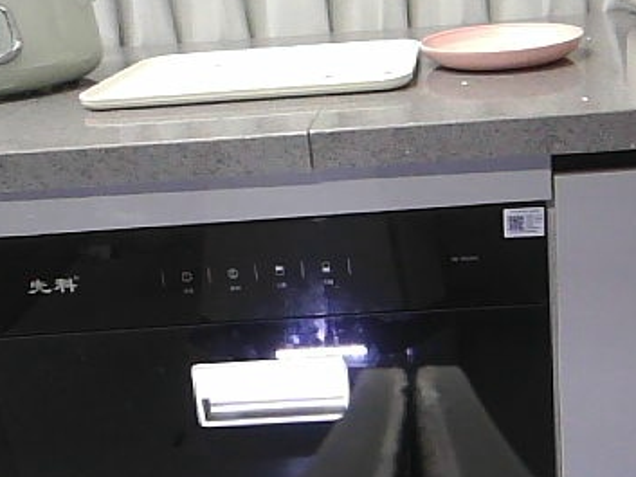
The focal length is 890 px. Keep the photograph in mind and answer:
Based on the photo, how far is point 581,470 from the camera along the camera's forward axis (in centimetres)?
95.0

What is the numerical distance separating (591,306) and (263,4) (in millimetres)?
811

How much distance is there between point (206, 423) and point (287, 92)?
371 millimetres

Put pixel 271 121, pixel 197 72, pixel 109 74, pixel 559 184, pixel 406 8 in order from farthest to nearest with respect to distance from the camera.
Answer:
pixel 406 8, pixel 109 74, pixel 197 72, pixel 271 121, pixel 559 184

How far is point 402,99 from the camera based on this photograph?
91.7 centimetres

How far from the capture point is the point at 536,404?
93.0 centimetres

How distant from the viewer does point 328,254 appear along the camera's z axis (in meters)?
0.897

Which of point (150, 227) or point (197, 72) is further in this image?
point (197, 72)

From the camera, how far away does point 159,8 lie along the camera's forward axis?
57.71 inches

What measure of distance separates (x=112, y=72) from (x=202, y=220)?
449mm

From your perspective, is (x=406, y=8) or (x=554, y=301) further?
(x=406, y=8)

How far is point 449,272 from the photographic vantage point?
2.910 ft

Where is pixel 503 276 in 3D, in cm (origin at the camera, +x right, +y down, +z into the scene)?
(18.5, 3.8, 88.1)

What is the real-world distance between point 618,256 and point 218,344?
41.8cm

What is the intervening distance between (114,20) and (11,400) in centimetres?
72.2

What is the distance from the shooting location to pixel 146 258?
0.923 meters

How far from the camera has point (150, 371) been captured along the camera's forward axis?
973 millimetres

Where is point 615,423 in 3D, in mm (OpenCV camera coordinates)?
(312, 196, 922)

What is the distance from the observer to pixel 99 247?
92.5cm

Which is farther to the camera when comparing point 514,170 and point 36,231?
point 36,231

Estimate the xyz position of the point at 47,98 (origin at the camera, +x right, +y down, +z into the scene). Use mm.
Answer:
(-324, -171, 1120)

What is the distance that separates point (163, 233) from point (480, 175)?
0.319 meters

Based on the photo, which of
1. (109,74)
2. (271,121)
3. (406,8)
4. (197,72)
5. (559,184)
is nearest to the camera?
(559,184)
